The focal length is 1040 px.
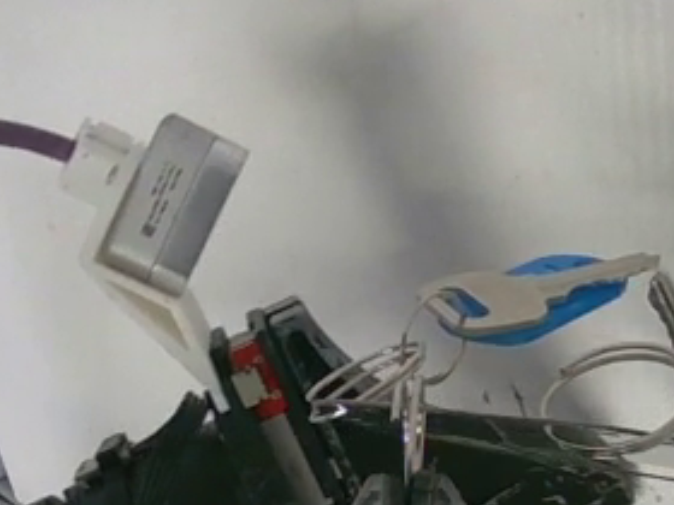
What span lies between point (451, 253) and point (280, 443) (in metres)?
0.108

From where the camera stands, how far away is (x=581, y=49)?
0.938 ft

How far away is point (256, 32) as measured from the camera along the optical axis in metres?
0.401

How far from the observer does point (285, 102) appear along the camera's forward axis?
40.1 centimetres

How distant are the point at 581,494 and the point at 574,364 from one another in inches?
1.65

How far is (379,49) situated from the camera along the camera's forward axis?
0.351 metres

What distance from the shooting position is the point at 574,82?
0.956 feet

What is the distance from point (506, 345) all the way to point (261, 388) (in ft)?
0.337

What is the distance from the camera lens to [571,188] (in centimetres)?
30.3

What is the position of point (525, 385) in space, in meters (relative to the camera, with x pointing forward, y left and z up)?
(0.347, -0.064, -0.045)

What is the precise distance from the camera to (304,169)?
40.6 centimetres

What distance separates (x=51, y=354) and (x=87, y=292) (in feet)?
0.352

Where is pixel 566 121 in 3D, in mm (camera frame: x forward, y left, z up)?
(298, -66, 37)

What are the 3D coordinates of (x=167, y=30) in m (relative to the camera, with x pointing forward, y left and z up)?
(0.451, 0.069, 0.091)

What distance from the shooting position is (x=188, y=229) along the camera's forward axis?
0.914 feet

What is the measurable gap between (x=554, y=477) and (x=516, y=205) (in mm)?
85

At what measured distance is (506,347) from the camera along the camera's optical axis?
1.134 ft

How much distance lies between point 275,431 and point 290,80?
16.1 centimetres
